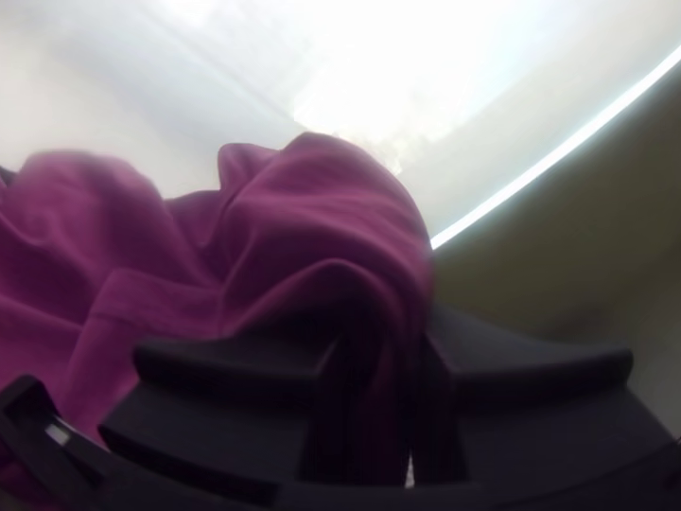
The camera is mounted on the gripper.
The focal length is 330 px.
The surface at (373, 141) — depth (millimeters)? 416 millimetres
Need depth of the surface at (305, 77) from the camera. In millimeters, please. 339 millimetres
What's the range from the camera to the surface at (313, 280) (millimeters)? 70 millimetres
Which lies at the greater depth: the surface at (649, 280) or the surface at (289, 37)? the surface at (649, 280)
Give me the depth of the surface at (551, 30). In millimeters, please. 287 millimetres
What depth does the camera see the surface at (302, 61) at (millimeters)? 324 millimetres
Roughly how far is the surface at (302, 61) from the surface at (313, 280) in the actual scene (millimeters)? 341 millimetres
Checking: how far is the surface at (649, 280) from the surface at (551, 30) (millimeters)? 1218 millimetres
